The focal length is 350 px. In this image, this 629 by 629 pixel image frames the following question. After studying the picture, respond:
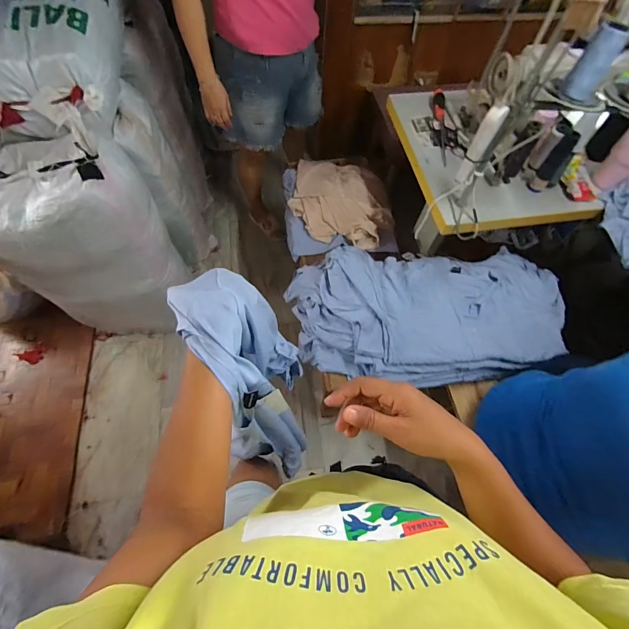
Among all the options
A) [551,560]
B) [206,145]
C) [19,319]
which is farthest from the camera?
[206,145]

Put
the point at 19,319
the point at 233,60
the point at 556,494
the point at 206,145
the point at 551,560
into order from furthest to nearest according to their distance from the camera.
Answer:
the point at 206,145 > the point at 19,319 > the point at 233,60 > the point at 556,494 > the point at 551,560

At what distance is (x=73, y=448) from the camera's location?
4.410ft

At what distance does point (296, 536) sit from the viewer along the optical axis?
0.250 m

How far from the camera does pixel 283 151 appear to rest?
5.423ft

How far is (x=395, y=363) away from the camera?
0.908 meters

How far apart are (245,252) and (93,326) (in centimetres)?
75.1

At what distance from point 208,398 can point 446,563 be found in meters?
0.262

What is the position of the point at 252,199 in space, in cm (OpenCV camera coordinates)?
(-29.7, -55.2, 167.1)

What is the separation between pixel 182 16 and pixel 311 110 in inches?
18.98

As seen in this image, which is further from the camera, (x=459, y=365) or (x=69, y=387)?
(x=69, y=387)

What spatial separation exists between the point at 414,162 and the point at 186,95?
4.305 feet

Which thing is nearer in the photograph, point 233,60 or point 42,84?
point 42,84

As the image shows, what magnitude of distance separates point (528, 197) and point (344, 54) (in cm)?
112.2

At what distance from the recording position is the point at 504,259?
1019 mm

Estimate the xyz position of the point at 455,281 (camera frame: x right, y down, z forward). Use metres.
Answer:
(0.397, -0.094, 0.985)

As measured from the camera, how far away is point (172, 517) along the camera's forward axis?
0.314 m

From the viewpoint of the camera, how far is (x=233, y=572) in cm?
21.3

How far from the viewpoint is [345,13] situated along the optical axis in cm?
140.2

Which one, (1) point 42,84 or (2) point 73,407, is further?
(2) point 73,407

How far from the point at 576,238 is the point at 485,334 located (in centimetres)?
91.5

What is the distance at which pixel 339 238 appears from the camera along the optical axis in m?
1.170

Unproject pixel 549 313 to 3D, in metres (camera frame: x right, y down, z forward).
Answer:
(0.627, -0.002, 0.933)
